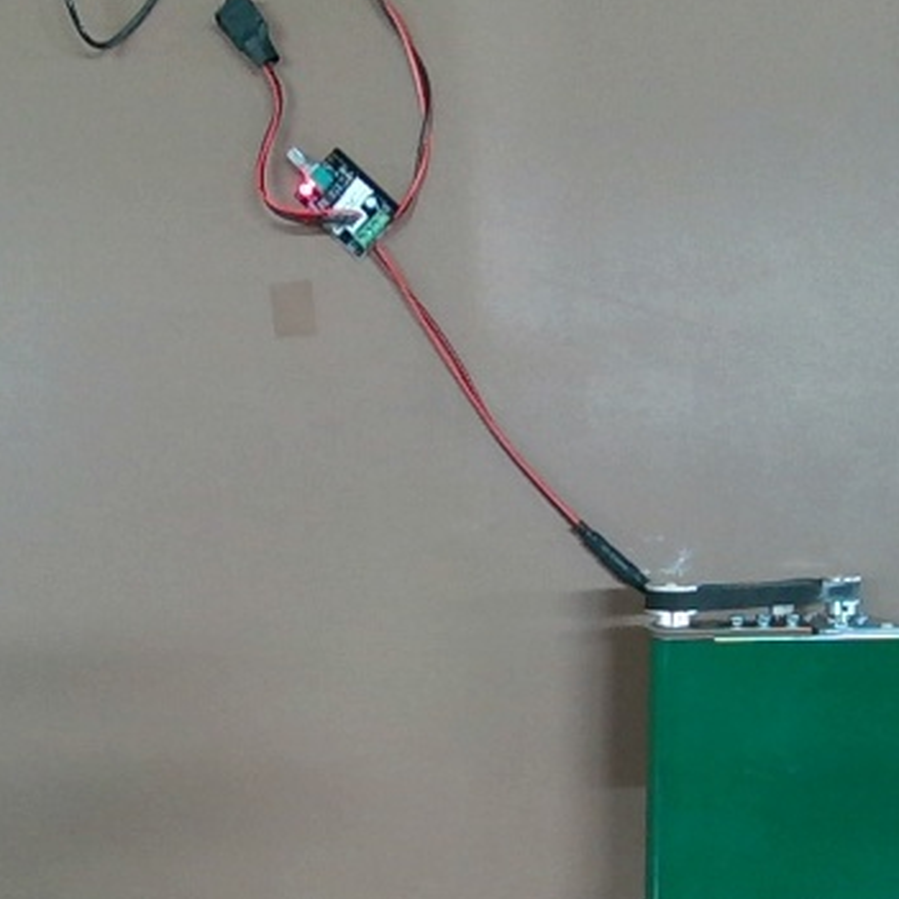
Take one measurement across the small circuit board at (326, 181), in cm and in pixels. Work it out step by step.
Real span ≈ 6.5 cm
Endpoints: (293, 149), (379, 234)
Apparent span = √((379 - 293)² + (234 - 149)²) = 121 px
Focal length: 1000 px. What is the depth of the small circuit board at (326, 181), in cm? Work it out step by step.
Depth = focal length × real span / apparent span = 1000 × 6.5 / 121 = 53.7 cm
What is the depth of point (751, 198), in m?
0.54
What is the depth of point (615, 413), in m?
0.56
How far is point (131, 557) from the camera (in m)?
0.57
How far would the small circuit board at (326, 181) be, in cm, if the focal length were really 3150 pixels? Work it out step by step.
Depth = focal length × real span / apparent span = 3150 × 6.5 / 121 = 169.2 cm
